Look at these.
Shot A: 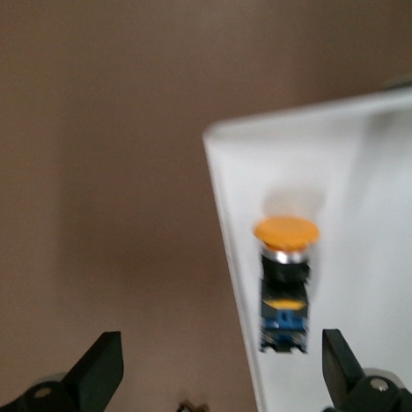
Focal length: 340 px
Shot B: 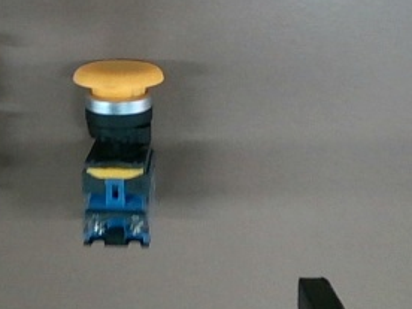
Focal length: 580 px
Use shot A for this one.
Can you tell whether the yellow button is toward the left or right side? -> right
